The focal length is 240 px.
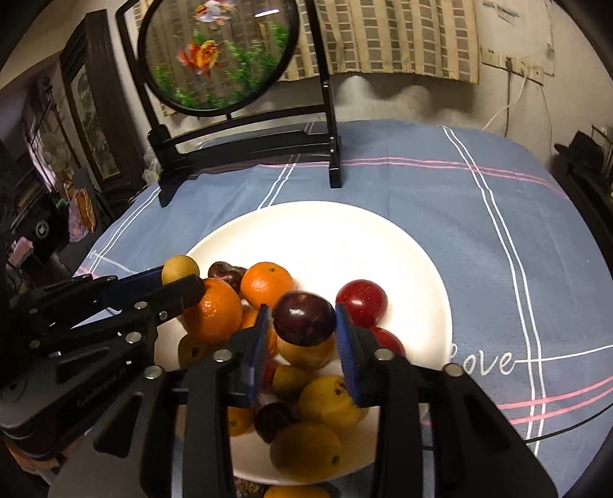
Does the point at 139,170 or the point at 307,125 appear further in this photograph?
the point at 139,170

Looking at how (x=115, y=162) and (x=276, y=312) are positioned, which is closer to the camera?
(x=276, y=312)

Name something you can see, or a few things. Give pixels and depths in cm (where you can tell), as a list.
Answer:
- dark purple plum (305, 320): 10.5 cm
- orange fruit (291, 493)
- round goldfish screen (245, 142): 38.1 cm
- round yellow-green fruit (180, 269): 12.9 cm
- white plate (330, 238): 23.6 cm

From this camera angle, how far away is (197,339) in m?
0.140

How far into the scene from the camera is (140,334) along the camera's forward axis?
71mm

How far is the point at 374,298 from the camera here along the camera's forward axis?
6.14 inches

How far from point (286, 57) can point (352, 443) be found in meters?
0.428

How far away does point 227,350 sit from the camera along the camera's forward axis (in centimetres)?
8.0

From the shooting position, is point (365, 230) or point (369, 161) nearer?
point (365, 230)

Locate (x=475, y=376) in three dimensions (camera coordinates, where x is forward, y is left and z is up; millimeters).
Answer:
(126, -129, -96)

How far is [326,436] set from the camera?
3.57 inches

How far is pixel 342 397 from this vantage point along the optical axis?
11.5 cm

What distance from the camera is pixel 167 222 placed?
0.347 m

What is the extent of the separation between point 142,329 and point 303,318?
7.2 centimetres

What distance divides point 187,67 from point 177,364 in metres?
0.430

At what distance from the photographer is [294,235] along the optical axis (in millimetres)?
248

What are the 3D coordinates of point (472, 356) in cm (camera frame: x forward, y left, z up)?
(13.7, -13.0, -8.4)

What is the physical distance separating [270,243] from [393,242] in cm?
12.6
